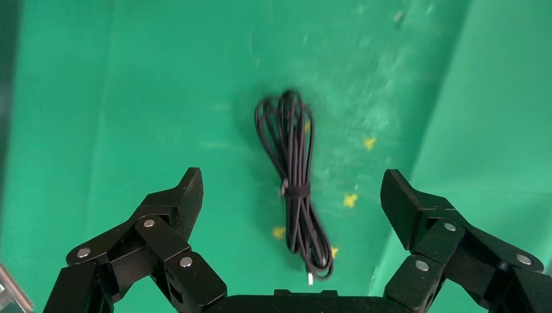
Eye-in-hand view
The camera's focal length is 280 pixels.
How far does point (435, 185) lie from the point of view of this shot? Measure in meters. Roughly 0.267 m.
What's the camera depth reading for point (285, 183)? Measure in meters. Roughly 0.281 m.
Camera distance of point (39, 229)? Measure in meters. Roughly 0.344 m.
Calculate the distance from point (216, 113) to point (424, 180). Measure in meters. Roughly 0.213 m.
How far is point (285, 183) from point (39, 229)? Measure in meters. Roughly 0.312 m.
